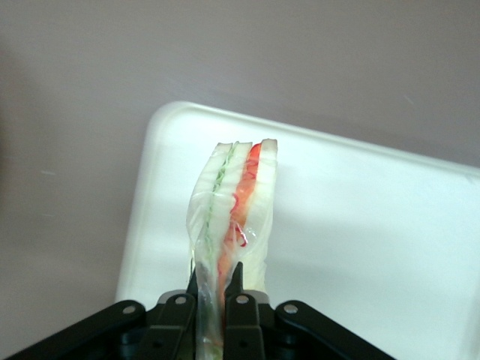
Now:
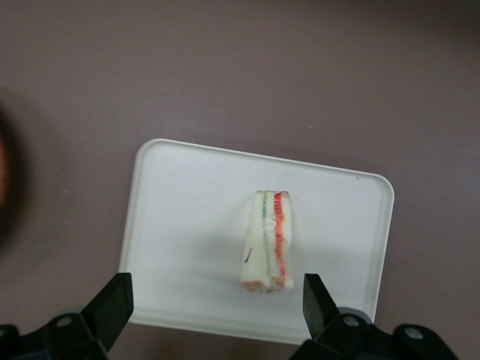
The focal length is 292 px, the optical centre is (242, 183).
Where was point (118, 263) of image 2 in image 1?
[125, 277]
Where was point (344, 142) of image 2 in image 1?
[458, 130]
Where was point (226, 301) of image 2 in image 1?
hidden
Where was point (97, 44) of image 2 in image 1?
out of view
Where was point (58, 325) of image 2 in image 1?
on the gripper
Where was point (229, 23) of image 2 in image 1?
out of view
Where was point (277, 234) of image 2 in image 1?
moved
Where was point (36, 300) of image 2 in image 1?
[11, 319]
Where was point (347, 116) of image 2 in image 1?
[468, 91]
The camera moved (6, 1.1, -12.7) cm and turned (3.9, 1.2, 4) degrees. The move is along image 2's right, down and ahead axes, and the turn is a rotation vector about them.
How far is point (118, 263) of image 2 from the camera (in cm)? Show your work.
In image 1: (125, 277)
Lens distortion: small
Without the rotation = (125, 277) rotated by (-3.9, -1.2, -4) degrees = (123, 309)
Shift in y = 309 - 263 = 46 px
Pixels from centre = 309 - 183 = 126 px
Depth = (focal length * move down - pixels from centre * move ahead) / shift = (292 * 1.1 - 126 * (-12.7)) / 46 = (321.2 - (-1600.2)) / 46 = 1921.4 / 46 = 41.8 cm
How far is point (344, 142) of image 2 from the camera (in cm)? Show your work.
In image 1: (458, 130)
Lens distortion: small
Without the rotation = (458, 130) rotated by (-3.9, -1.2, -4) degrees = (443, 137)
Shift in x = 443 - 344 = 99 px
Pixels from centre = 443 - 242 = 201 px
Depth = (focal length * move right - pixels from centre * move ahead) / shift = (292 * 6 - 201 * (-12.7)) / 99 = (1752 - (-2552.7)) / 99 = 4304.7 / 99 = 43.5 cm
